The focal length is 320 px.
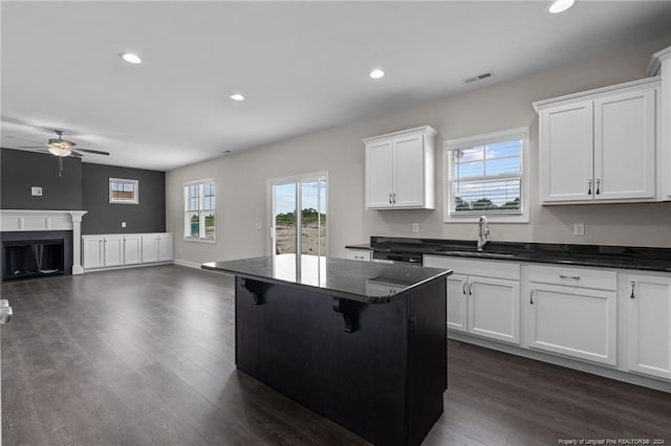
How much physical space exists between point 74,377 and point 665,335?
4.39m

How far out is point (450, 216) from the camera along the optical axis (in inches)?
152

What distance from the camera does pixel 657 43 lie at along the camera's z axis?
271 centimetres

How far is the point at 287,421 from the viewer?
2000 millimetres

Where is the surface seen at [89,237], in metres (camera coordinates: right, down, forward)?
(-5.61, 0.32, 7.38)

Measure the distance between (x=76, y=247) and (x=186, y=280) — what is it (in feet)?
9.35

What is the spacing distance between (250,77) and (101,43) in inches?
49.6

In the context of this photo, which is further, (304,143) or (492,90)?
(304,143)

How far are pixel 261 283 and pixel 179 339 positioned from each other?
60.3 inches

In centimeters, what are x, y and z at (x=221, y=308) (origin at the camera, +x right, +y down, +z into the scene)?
(-156, 117, 443)

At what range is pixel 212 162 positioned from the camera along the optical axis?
297 inches

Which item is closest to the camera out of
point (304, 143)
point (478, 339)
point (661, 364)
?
point (661, 364)

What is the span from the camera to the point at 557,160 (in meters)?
2.90

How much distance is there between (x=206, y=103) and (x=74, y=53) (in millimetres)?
1376

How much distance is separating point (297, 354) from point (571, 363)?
7.60ft

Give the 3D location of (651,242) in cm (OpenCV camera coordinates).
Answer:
(267, 16, 273)

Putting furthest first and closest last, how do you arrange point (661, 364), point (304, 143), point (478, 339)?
1. point (304, 143)
2. point (478, 339)
3. point (661, 364)

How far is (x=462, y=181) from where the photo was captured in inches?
150

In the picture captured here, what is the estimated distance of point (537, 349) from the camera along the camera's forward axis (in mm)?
2803

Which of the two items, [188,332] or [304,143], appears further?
[304,143]

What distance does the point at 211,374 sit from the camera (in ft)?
8.52

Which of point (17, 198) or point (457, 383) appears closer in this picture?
point (457, 383)

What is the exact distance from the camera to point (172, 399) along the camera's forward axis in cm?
224
